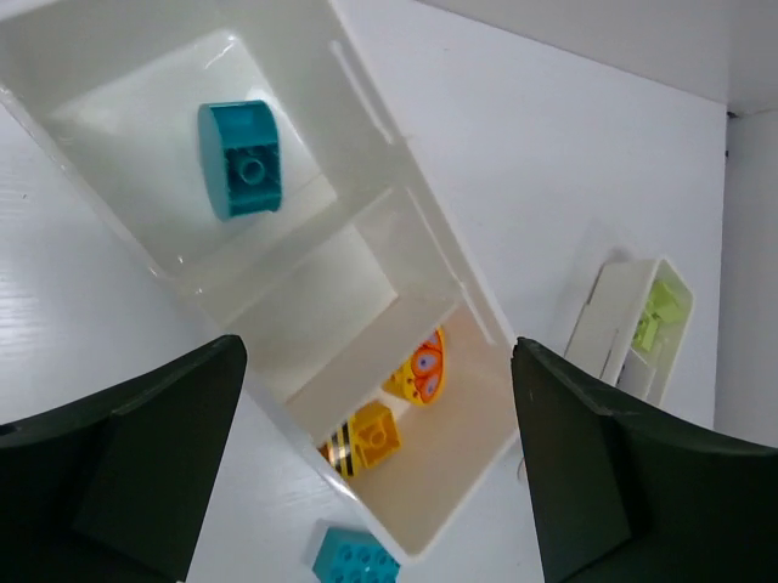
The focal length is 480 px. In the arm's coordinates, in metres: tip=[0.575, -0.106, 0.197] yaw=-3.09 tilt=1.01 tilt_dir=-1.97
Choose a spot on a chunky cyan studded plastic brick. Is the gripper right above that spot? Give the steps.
Chunky cyan studded plastic brick: at (353, 558)
Where the gripper would land: (221, 317)
Gap right in the picture ≈ 0.087 m
Gap up in the picture ≈ -0.173 m
Picture right, in the arm's axes = (cos(yaw), sin(yaw)) = (cos(-3.09), sin(-3.09)) = (-0.999, -0.052)
Picture up, in the arm's axes = (-sin(yaw), cos(yaw)) = (0.052, -0.999)
Move = gap right · picture right + gap up · picture up = 0.087 · (-0.999, -0.052) + (-0.173) · (0.052, -0.999) = (-0.096, 0.168) m
New position = tip + move = (0.575, -0.106) + (-0.096, 0.168) = (0.479, 0.062) m
Distance to move = √((-0.096)² + 0.168²) = 0.193 m
Lined up (within 0.02 m)? 0.193 ≥ 0.02, so no
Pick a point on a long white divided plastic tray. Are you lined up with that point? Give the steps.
Long white divided plastic tray: at (333, 284)
Where the gripper would land: (221, 317)
Gap right in the picture ≈ 0.076 m
Gap up in the picture ≈ 0.020 m
Picture right, in the arm's axes = (cos(yaw), sin(yaw)) = (cos(-3.09), sin(-3.09)) = (-0.999, -0.052)
Picture up, in the arm's axes = (-sin(yaw), cos(yaw)) = (0.052, -0.999)
Move = gap right · picture right + gap up · picture up = 0.076 · (-0.999, -0.052) + 0.020 · (0.052, -0.999) = (-0.075, -0.024) m
New position = tip + move = (0.575, -0.106) + (-0.075, -0.024) = (0.500, -0.130) m
Distance to move = √((-0.075)² + (-0.024)²) = 0.079 m
Lined up (within 0.02 m)? 0.079 ≥ 0.02, so no
